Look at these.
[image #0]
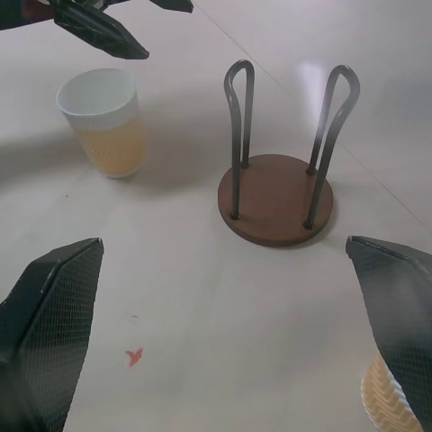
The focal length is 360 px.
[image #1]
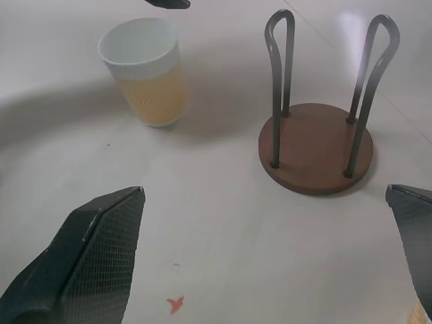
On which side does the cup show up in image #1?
Left.
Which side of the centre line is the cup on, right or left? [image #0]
Left.
